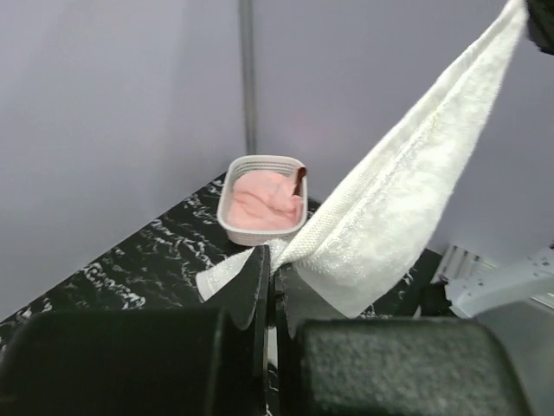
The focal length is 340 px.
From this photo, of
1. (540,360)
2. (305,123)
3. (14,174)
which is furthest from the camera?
(305,123)

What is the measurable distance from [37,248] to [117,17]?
0.53 metres

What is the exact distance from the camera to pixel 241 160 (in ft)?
3.56

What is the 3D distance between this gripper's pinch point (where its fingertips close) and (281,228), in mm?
791

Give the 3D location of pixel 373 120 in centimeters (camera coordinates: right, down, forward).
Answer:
(25.3, -24.0, 89.4)

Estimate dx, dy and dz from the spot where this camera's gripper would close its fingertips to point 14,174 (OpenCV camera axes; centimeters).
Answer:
(-51.4, -9.1, 50.3)

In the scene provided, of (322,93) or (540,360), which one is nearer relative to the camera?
(540,360)

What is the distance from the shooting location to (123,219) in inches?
36.16

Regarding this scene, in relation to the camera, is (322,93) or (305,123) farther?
(305,123)

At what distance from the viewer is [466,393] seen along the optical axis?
0.03 metres

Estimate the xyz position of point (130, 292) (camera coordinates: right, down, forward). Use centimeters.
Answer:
(-36.1, 19.8, 81.9)

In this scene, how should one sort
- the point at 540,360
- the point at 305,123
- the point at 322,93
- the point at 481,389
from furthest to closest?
1. the point at 305,123
2. the point at 322,93
3. the point at 540,360
4. the point at 481,389

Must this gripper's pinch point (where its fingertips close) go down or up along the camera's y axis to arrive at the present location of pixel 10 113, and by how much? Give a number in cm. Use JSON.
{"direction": "up", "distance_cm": 19.6}

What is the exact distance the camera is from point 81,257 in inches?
33.84

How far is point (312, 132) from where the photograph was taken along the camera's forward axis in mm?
1036

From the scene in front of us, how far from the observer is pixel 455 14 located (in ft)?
2.18

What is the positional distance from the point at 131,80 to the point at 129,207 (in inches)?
13.20

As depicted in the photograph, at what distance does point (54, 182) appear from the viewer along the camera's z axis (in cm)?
72.4

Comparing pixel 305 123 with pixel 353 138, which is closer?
pixel 353 138

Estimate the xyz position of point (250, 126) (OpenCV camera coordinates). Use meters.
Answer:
(-0.096, -0.294, 1.169)

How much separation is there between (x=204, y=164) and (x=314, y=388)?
1.10 m

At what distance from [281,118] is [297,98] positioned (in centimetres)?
9.7

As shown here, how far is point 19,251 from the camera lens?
723mm

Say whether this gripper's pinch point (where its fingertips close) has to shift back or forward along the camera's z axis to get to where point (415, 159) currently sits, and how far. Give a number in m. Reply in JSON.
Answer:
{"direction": "forward", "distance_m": 0.020}

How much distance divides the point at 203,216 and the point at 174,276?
0.23 m

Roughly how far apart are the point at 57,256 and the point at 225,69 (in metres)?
0.67

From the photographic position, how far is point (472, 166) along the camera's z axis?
2.632 ft
